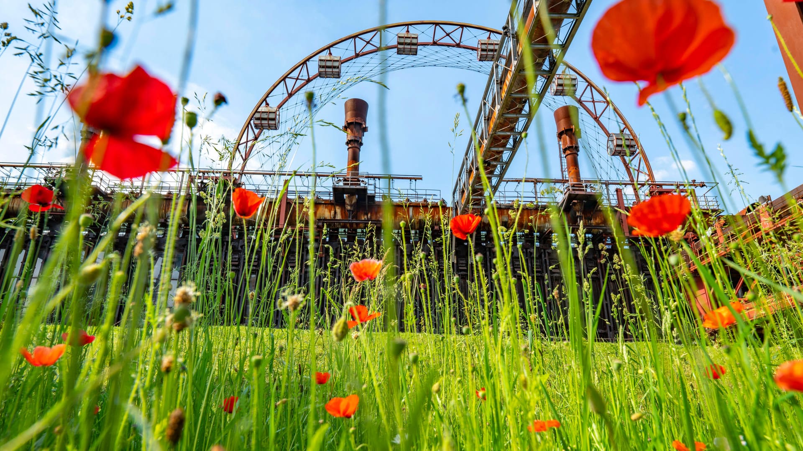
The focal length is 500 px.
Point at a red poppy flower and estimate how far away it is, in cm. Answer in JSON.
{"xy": [126, 121], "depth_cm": 32.7}
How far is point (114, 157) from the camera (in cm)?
33.0
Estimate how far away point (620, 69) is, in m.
0.335
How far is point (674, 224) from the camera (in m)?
0.407
